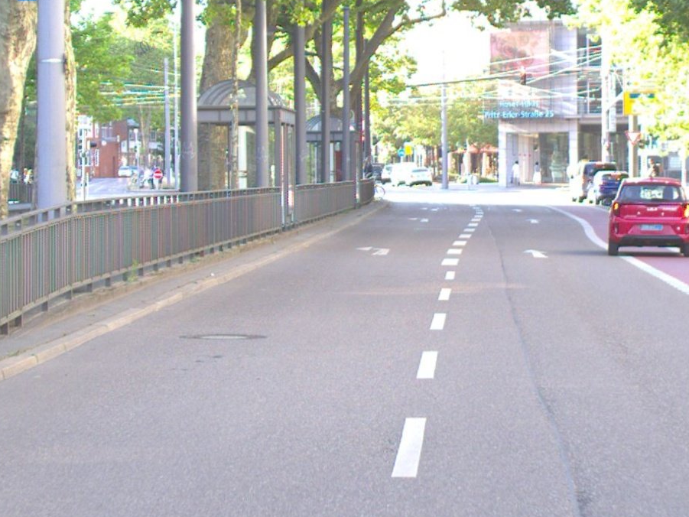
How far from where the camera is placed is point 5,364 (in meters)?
19.2

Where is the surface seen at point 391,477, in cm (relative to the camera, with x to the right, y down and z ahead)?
(22, 106, 1273)

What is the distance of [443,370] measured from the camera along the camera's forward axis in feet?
63.8

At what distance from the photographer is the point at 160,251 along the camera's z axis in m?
31.3

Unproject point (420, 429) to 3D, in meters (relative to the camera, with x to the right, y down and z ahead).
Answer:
(0.44, 0.97, 15.04)

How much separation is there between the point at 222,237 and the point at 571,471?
84.6 feet

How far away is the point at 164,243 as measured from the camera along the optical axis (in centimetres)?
3175

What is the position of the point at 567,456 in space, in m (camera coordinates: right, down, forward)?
(1.17, 1.03, 13.75)

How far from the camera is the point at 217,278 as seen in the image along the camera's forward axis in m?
33.5

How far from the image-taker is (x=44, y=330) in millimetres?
22587

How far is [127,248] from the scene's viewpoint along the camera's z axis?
2847cm

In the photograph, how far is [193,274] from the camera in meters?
33.1

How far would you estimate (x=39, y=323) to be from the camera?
2305 centimetres
